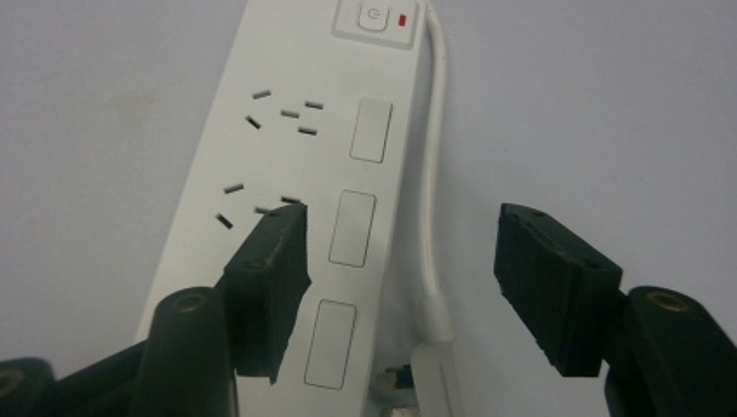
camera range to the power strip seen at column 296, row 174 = 15.5 centimeters
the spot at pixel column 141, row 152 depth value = 17.9 centimeters
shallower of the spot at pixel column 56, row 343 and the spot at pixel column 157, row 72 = The spot at pixel column 56, row 343
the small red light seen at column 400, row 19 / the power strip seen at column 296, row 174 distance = 9.0 centimeters
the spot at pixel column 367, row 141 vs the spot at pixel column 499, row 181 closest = The spot at pixel column 367, row 141
